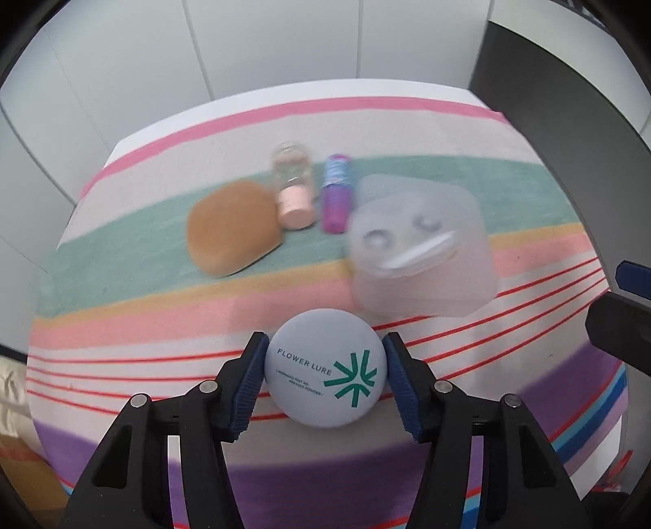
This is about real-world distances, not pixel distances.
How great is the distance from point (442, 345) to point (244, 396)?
0.343ft

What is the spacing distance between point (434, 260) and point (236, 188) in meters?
0.129

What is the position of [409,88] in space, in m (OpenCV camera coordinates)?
(0.113, -0.245, 0.245)

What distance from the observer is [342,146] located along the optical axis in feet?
0.618

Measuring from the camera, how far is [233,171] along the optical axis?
18.1 centimetres

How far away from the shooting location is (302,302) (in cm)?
13.6

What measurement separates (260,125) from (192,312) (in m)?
0.184

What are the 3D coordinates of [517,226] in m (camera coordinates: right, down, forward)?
(0.158, -0.040, 0.155)

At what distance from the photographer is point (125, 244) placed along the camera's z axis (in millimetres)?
157

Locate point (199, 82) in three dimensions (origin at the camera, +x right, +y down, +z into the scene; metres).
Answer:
(-0.381, -0.592, 0.526)

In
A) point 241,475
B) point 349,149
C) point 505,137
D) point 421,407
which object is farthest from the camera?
point 505,137

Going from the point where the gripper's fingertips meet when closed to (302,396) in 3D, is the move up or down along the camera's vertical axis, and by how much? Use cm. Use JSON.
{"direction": "down", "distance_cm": 1.8}

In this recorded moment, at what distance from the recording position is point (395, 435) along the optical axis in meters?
0.106

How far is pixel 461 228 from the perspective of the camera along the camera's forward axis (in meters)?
0.105

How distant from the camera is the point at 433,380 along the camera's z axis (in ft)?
0.265

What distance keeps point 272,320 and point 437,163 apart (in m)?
0.178

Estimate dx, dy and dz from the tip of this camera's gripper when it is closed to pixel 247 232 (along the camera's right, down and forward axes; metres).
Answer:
(-0.044, -0.060, 0.009)

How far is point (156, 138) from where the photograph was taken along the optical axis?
21.9 cm

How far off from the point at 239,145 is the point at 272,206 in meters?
0.102

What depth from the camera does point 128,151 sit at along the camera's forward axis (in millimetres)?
217

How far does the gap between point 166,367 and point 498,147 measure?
0.355m

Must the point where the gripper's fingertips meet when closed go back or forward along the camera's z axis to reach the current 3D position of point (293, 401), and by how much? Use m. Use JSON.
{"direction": "back", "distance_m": 0.032}

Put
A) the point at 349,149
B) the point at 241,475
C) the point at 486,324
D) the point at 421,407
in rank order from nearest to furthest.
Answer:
the point at 421,407
the point at 241,475
the point at 486,324
the point at 349,149

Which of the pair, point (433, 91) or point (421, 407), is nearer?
point (421, 407)

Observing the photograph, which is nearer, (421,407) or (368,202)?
(421,407)

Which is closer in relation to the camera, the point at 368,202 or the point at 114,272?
the point at 368,202

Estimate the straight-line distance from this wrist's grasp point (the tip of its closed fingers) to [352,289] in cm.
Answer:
3.2
